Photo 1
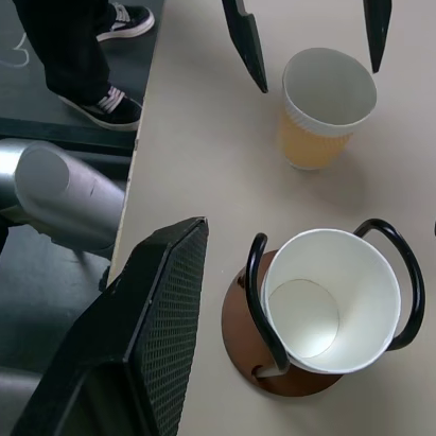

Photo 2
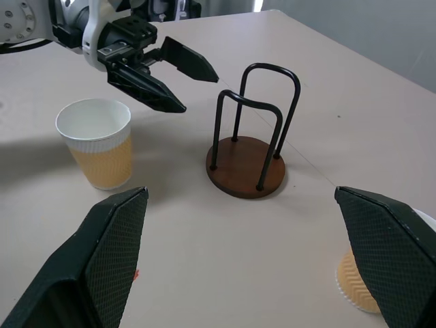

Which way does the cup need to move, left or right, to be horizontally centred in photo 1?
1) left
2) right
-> 1)
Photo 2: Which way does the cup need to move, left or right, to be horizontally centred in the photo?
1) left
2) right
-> 2)
